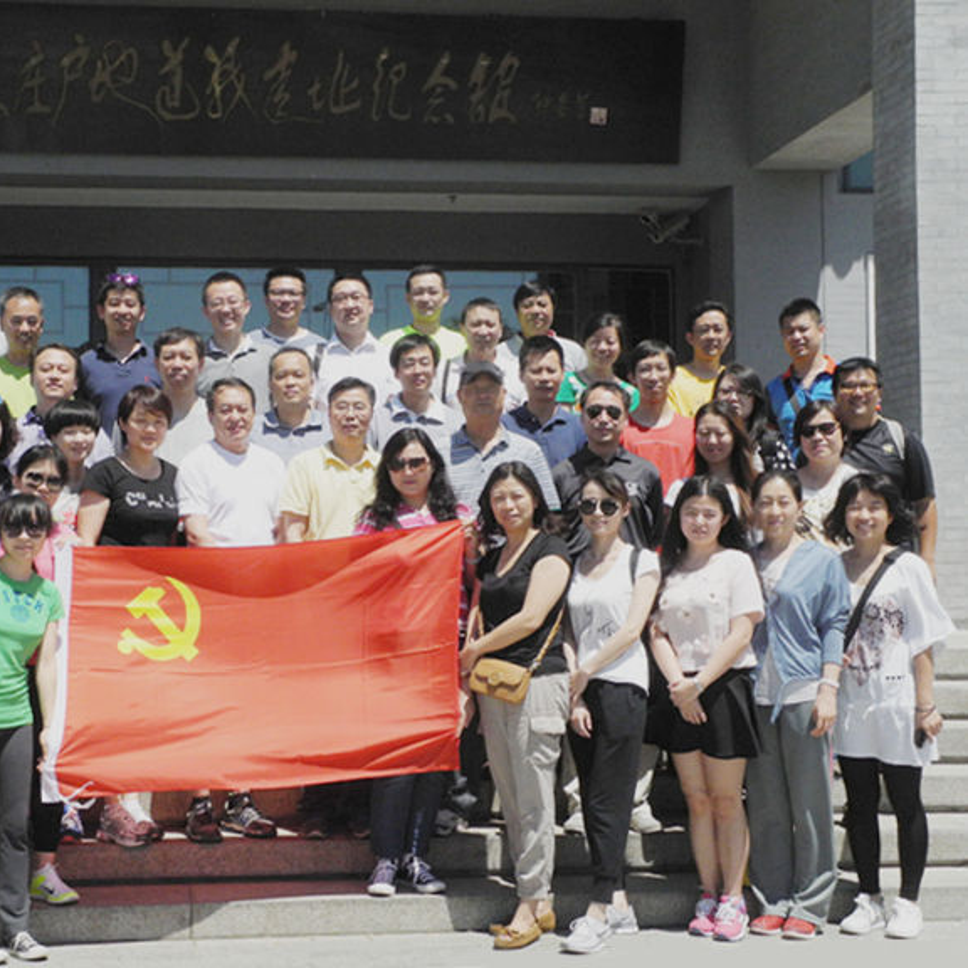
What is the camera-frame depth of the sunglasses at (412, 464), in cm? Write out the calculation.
Opposite edges: (387, 465), (431, 463)
True size across the line of sight ≈ 15.6 cm
Size in the image = √((431 − 387)² + (465 − 463)²) = 44 px
Focal length ≈ 1670 px
Depth = focal length × true size / size in the image = 1670 × 15.6 / 44 = 592.1 cm
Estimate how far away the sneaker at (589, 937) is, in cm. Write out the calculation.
Opposite edges: (565, 937), (610, 937)
True size across the line of sight ≈ 15.6 cm
Size in the image = 610 − 565 = 45 px
Depth = focal length × true size / size in the image = 1670 × 15.6 / 45 = 578.9 cm
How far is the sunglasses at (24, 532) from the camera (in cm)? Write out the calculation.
Opposite edges: (2, 532), (47, 534)
True size across the line of sight ≈ 15.2 cm
Size in the image = √((47 − 2)² + (534 − 532)²) = 45 px
Depth = focal length × true size / size in the image = 1670 × 15.2 / 45 = 564.1 cm
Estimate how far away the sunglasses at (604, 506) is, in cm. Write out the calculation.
Opposite edges: (578, 507), (619, 507)
True size across the line of sight ≈ 14.3 cm
Size in the image = 619 − 578 = 41 px
Depth = focal length × true size / size in the image = 1670 × 14.3 / 41 = 582.5 cm
